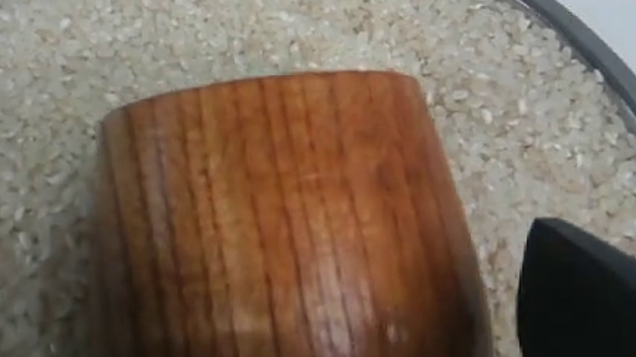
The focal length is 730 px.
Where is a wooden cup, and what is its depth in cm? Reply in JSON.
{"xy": [288, 264], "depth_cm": 10.8}
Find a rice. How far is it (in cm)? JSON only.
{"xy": [216, 14], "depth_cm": 20.8}
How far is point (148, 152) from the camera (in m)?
0.119
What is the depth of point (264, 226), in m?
0.109
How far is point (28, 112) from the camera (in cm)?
18.7
